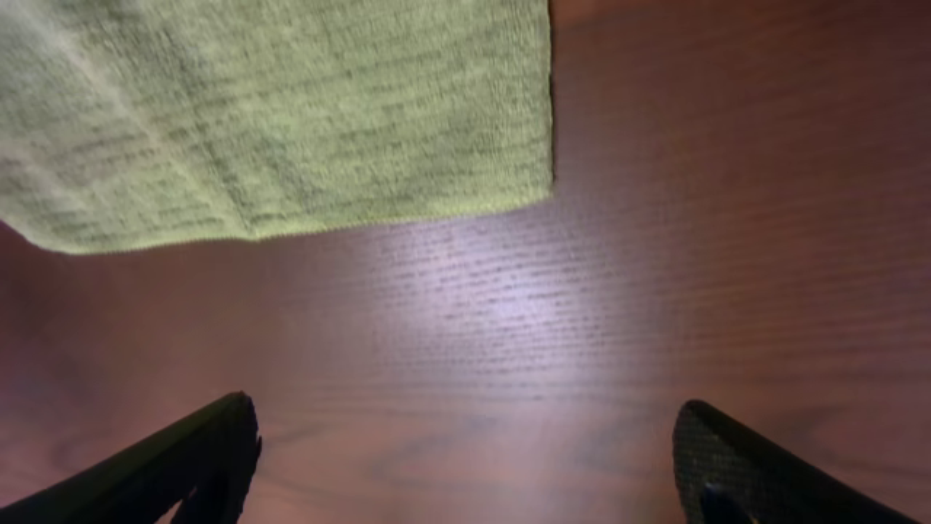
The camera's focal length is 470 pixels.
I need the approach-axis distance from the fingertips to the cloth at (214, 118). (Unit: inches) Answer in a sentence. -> In the pointing direction, the distance still to close between the jaws and the cloth at (214, 118) is 5 inches.
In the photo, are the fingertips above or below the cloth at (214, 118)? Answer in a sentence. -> The fingertips appear below the cloth at (214, 118) in the photo.
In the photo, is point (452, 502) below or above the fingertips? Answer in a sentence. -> In the photo, point (452, 502) is below the fingertips.
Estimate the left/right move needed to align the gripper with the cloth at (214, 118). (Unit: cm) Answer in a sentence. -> For the fingers to line up with the cloth at (214, 118), the hand should shift 11 centimetres to the left.
